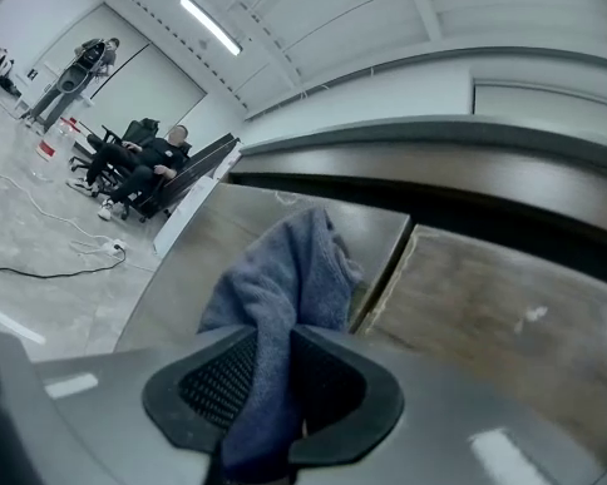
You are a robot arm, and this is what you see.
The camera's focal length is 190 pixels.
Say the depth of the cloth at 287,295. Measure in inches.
around 4.4in
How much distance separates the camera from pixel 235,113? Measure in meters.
around 3.189m
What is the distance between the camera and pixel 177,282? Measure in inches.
around 9.5in
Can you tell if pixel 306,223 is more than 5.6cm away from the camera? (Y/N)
Y
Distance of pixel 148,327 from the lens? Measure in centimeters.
around 22.9cm
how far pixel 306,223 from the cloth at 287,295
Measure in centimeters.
around 4.8cm
